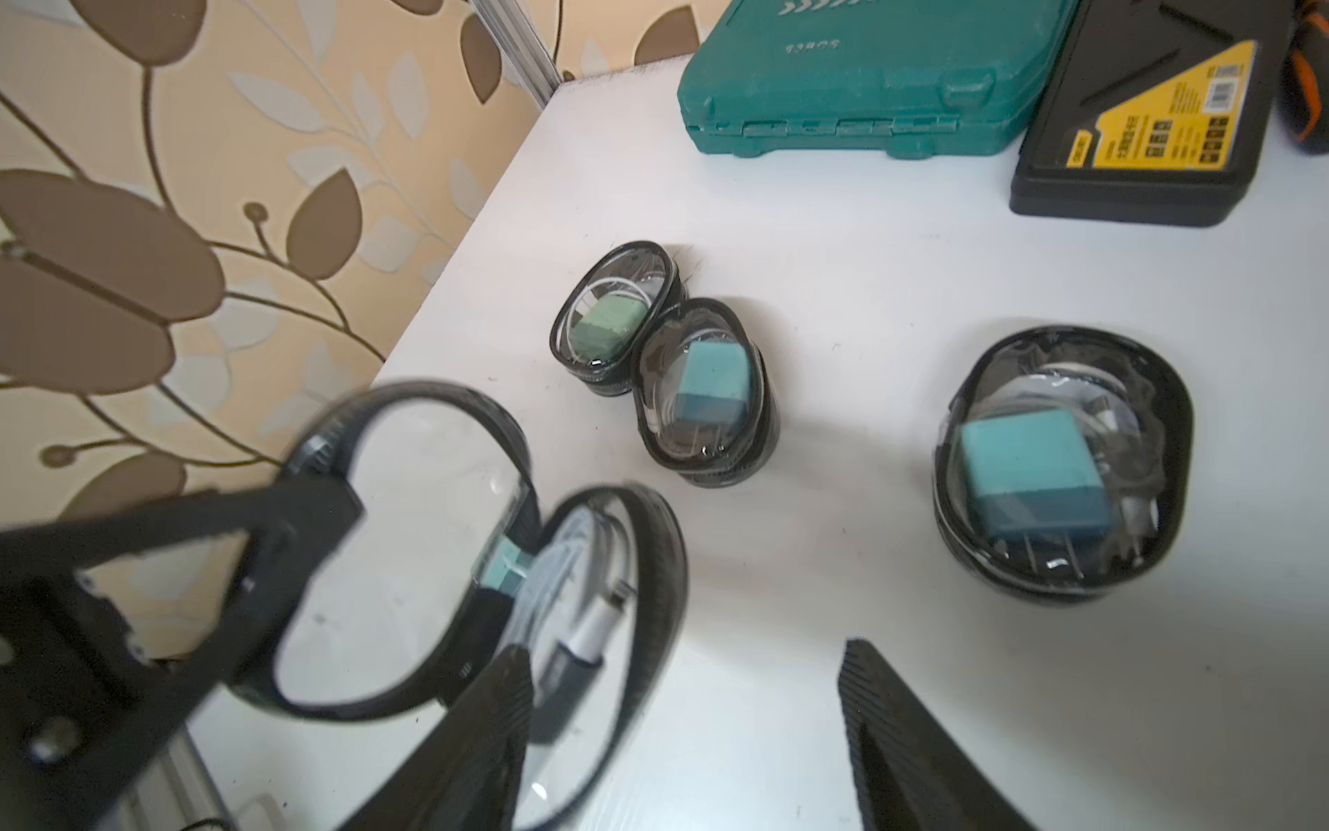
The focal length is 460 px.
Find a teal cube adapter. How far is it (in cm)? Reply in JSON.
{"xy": [1035, 483], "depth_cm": 17.4}
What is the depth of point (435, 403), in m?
0.162
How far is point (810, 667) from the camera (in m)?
0.209
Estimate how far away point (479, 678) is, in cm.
8.2
